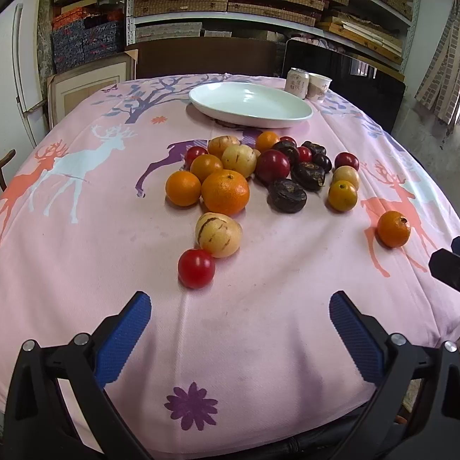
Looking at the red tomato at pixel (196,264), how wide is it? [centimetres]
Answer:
2.8 cm.
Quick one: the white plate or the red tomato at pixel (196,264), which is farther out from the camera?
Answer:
The white plate.
